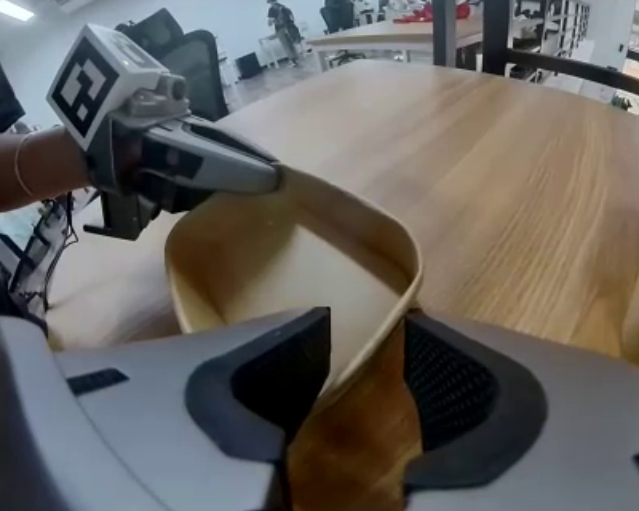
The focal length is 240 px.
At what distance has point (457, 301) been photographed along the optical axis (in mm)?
135

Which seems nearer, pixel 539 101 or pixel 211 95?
pixel 539 101

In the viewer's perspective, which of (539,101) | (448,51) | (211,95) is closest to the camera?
(539,101)

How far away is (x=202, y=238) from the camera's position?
0.608 ft

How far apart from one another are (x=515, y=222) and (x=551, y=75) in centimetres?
303.8

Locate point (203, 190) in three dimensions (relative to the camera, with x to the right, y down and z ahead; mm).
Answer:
(-93, -47, 183)

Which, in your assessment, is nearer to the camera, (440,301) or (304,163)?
(440,301)

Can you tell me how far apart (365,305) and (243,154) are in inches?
6.01

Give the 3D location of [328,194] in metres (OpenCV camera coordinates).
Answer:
(0.005, -0.041, 0.161)

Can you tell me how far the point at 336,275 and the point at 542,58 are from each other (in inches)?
23.74

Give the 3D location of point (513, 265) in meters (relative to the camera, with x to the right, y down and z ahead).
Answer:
(0.125, 0.014, 0.130)

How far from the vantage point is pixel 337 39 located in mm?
994

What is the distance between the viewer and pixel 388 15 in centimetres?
252.3

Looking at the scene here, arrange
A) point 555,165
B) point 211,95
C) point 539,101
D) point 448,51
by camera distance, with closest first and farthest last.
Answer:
point 555,165
point 539,101
point 448,51
point 211,95

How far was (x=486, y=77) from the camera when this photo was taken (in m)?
0.292

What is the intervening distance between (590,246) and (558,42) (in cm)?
302.0

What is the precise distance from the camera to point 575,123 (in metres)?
0.166

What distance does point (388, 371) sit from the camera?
13.1 cm

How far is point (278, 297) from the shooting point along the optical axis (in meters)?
0.171

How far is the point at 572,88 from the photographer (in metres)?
1.274

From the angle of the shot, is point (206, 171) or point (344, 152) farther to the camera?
point (344, 152)

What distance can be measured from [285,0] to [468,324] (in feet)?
20.481

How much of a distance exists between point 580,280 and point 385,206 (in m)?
0.157
